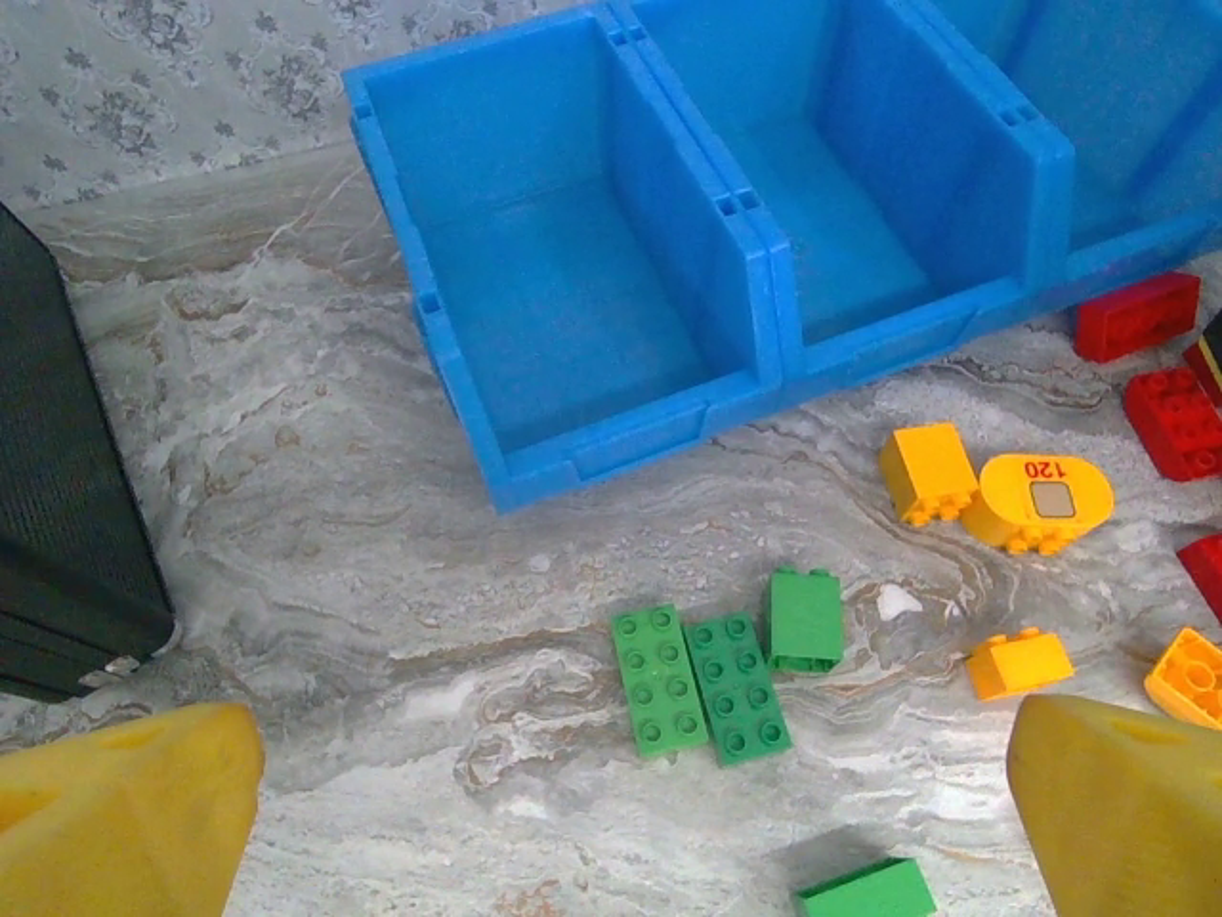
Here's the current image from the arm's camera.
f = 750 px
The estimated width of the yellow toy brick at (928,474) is 4.0 centimeters.
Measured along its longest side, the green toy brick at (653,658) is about 6.2 centimeters.
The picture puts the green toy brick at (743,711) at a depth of 33.4 centimeters.
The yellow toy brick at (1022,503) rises 3.2 centimeters from the table.
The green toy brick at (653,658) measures 3.0 centimeters across.
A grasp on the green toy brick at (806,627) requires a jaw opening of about 3.2 centimeters.
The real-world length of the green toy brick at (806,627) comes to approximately 4.7 centimeters.
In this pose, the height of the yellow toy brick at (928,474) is 3.2 centimeters.
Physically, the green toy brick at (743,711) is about 6.2 centimeters in length.
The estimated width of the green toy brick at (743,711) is 3.3 centimeters.
